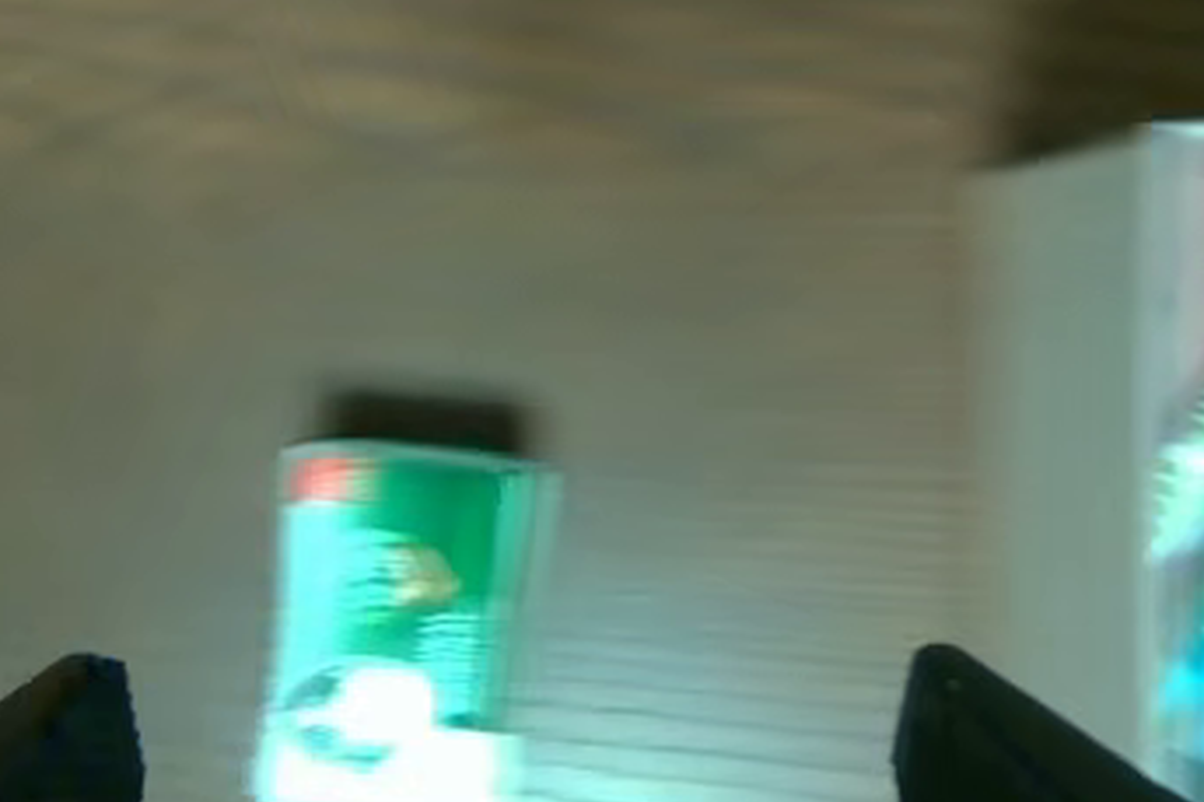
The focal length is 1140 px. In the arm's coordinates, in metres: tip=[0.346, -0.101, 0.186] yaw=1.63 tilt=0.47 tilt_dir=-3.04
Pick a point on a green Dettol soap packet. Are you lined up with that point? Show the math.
Green Dettol soap packet: at (404, 520)
Where the gripper would land: (496, 464)
Error right in the image ~ -0.022 m
Error up in the image ~ -0.013 m
Image right, in the arm's axes = (cos(yaw), sin(yaw)) = (cos(1.63), sin(1.63)) = (-0.059, 0.998)
Image up, in the arm's axes = (-sin(yaw), cos(yaw)) = (-0.998, -0.059)
Move = error right * image right + error up * image up = -0.022 * (-0.059, 0.998) + (-0.013) * (-0.998, -0.059) = (0.014, -0.021) m
Target = tip + move = (0.346, -0.101) + (0.014, -0.021) = (0.360, -0.122) m
Length of the move = sqrt(0.014**2 + (-0.021)**2) = 0.025 m
Lined up (within 0.02 m)? 0.025 >= 0.02, so no
